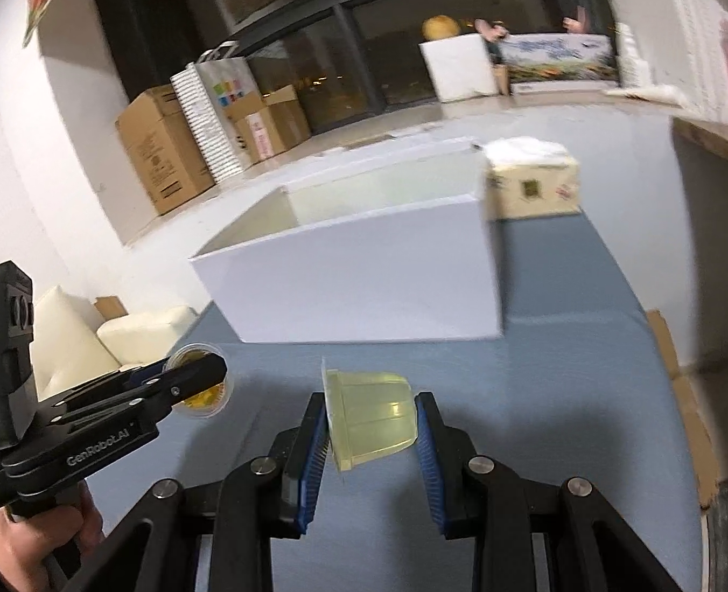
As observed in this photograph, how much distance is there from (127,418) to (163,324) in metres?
0.87

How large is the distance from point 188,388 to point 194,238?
2.258 feet

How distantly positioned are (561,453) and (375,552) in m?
0.12

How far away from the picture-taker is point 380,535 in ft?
0.51

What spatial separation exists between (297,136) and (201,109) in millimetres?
319

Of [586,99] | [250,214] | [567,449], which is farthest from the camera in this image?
[586,99]

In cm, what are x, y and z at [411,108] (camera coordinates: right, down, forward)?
(14.1, -57.1, 88.1)

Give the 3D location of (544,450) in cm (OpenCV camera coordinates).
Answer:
(10.9, 9.1, 16.2)

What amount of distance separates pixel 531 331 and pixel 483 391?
0.228 feet

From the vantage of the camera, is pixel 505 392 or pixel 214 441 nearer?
pixel 505 392

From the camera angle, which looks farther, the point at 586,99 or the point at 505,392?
the point at 586,99

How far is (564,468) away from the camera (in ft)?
0.48

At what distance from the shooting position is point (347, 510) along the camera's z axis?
0.17 m

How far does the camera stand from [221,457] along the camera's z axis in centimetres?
23.9

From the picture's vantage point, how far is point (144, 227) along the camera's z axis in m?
0.89

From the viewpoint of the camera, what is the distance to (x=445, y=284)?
0.756ft

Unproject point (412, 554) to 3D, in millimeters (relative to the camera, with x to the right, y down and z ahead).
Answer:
(26, 141, 139)

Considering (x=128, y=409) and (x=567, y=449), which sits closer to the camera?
(x=128, y=409)

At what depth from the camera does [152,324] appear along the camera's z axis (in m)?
0.87

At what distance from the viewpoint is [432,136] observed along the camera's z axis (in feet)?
1.59

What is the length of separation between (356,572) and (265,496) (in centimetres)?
13.3

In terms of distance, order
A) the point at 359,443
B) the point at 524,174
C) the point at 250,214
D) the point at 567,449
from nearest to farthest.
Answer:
the point at 359,443 < the point at 567,449 < the point at 524,174 < the point at 250,214

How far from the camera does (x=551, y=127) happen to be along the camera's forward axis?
0.42 meters
